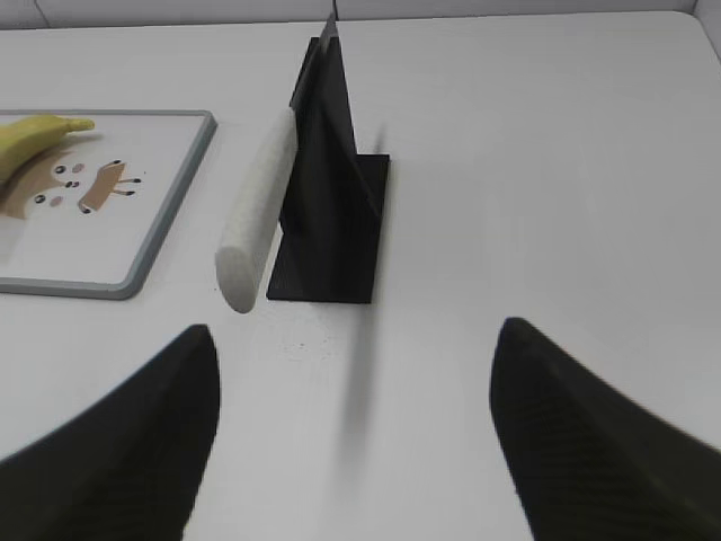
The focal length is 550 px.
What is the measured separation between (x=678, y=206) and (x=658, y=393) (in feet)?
0.54

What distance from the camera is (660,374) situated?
350 mm

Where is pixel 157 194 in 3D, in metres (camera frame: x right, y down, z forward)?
(-0.182, -0.049, 0.492)

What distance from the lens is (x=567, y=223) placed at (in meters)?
0.43

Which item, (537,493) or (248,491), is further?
(248,491)

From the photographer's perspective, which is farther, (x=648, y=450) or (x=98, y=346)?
(x=98, y=346)

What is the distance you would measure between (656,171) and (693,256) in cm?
8.9

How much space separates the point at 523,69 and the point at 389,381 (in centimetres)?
36.6

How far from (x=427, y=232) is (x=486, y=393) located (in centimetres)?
14.0

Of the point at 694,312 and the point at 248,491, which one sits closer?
the point at 248,491

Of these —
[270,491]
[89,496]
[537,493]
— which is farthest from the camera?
[270,491]

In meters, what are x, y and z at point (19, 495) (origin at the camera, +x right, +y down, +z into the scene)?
(-0.040, 0.029, 0.064)

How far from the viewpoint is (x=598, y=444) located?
77mm

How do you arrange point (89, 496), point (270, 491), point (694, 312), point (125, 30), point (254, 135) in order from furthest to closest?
point (125, 30)
point (254, 135)
point (694, 312)
point (270, 491)
point (89, 496)

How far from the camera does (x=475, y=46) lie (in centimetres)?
60.0

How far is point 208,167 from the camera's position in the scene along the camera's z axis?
0.52 meters

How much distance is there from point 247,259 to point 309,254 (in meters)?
0.12

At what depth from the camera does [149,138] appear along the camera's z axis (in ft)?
1.79

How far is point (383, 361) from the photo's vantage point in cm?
37.5

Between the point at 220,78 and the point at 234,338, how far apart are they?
332 millimetres

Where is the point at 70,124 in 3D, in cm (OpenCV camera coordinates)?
(-28.4, -12.1, 54.1)

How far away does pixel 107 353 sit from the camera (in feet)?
1.31

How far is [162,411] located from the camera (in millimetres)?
87
